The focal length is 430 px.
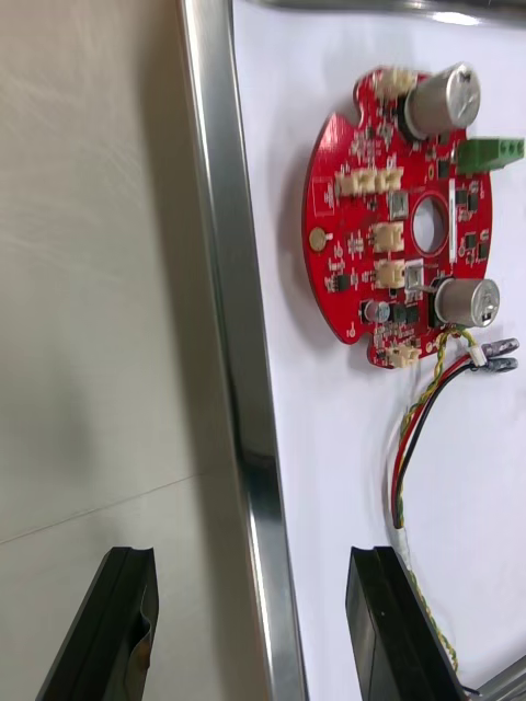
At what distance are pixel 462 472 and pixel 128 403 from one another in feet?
0.495

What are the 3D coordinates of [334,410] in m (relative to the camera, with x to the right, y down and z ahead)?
(0.029, 0.021, 0.155)

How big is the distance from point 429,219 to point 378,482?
0.100 meters

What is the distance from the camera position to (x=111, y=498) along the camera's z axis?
128 millimetres

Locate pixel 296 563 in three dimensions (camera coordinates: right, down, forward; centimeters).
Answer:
(1.6, 7.9, 15.9)

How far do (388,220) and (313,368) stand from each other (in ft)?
0.174

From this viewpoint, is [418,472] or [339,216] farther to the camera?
[418,472]

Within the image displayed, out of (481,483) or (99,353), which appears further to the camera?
(481,483)

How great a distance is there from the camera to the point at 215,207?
0.346 feet

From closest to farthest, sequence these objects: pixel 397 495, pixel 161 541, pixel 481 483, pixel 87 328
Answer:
pixel 87 328
pixel 161 541
pixel 397 495
pixel 481 483

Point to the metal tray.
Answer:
(224, 274)

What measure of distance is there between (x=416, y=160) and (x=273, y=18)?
0.196 feet

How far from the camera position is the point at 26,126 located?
10.3 centimetres

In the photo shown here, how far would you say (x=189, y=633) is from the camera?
0.148 metres

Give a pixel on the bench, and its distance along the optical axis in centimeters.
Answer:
(99, 329), 11.8 centimeters

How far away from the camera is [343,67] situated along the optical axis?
0.440ft

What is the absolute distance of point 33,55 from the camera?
0.332 ft

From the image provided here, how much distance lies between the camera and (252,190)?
0.129 metres

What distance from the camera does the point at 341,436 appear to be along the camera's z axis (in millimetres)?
158
